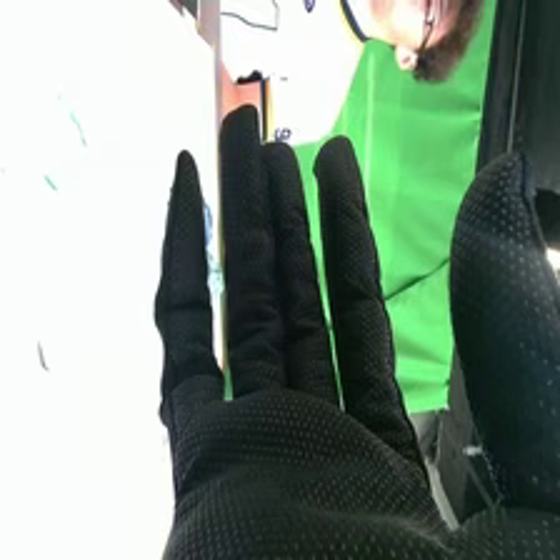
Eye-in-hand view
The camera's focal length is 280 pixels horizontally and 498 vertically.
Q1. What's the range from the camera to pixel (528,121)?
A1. 259.6 cm

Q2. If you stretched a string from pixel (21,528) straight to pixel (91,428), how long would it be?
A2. 4.7 cm

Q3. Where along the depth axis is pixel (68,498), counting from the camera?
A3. 16.2 cm

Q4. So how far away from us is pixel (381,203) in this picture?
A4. 150.3 cm

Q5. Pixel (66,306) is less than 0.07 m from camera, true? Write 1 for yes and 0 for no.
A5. 0

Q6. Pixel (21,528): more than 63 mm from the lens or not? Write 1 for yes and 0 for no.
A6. 1

